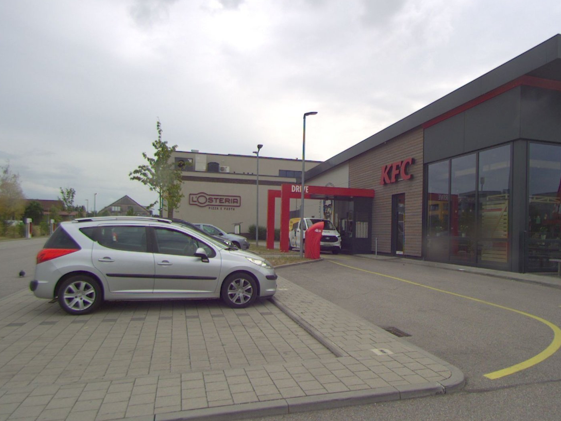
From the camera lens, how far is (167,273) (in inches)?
258

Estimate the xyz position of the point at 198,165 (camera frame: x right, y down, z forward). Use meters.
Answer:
(-9.17, -4.87, 44.81)

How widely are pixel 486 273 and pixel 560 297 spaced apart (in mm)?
3706

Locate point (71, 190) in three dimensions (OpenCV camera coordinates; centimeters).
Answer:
(-2589, -230, 5011)

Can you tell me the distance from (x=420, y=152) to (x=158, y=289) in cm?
1371

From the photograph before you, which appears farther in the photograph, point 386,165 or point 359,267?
point 386,165

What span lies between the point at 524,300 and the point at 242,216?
123 feet

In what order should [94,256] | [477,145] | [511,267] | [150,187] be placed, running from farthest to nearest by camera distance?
1. [150,187]
2. [477,145]
3. [511,267]
4. [94,256]

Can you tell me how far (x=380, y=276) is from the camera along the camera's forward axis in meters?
10.9

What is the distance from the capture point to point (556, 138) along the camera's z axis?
12.7 meters

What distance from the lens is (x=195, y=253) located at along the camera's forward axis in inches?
266

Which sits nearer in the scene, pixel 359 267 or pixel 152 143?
pixel 359 267

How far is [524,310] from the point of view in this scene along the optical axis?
6722 millimetres

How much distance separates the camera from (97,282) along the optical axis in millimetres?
6362

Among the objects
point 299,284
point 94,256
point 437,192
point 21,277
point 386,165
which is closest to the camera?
point 94,256

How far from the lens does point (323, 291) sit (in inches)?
338

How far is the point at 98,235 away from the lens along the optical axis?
6505 mm

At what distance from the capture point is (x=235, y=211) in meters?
43.8

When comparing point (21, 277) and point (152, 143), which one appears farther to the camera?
point (152, 143)

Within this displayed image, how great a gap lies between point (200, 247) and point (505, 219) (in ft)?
34.1

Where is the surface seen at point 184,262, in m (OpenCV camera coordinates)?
(-1.62, 0.85, 6.69)

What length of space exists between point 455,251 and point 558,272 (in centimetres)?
1114

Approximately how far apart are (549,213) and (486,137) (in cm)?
784
